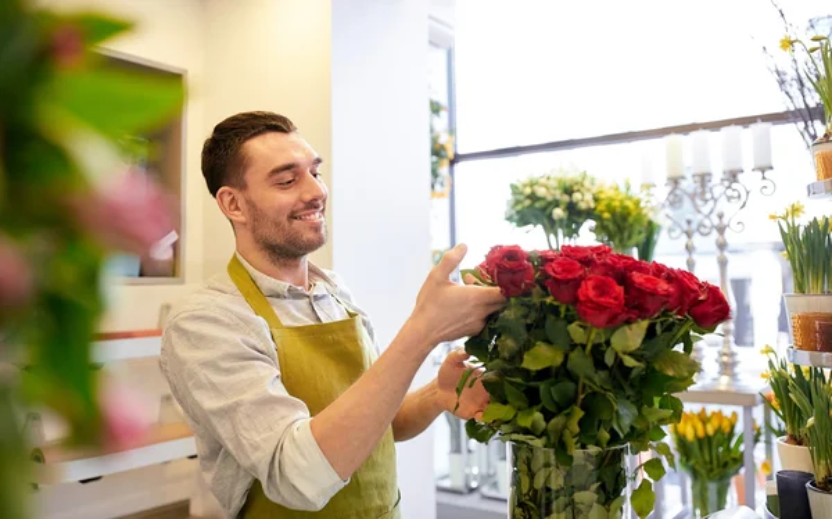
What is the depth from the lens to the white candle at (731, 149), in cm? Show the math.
Opposite edges: (730, 126), (733, 172)
Real span parallel to the image plane ≈ 20.9 cm
Span in pixels = √((733 - 730)² + (172 - 126)²) = 46 px
Focal length ≈ 700 px
Distance from the camera = focal length · real span / span in pixels = 700 · 20.9 / 46 = 318.0 cm
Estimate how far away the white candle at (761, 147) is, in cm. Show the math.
Opposite edges: (760, 123), (763, 170)
Real span parallel to the image plane ≈ 21.5 cm
Span in pixels = √((763 - 760)² + (170 - 123)²) = 47 px
Distance from the camera = focal length · real span / span in pixels = 700 · 21.5 / 47 = 320.2 cm
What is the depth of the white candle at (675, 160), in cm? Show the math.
Opposite edges: (674, 135), (676, 179)
Real span parallel to the image plane ≈ 21.2 cm
Span in pixels = √((676 - 674)² + (179 - 135)²) = 44 px
Distance from the camera = focal length · real span / span in pixels = 700 · 21.2 / 44 = 337.3 cm
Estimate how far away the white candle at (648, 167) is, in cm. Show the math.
Opposite edges: (646, 150), (648, 184)
Real span parallel to the image plane ≈ 16.9 cm
Span in pixels = √((648 - 646)² + (184 - 150)²) = 34 px
Distance from the camera = focal length · real span / span in pixels = 700 · 16.9 / 34 = 347.9 cm
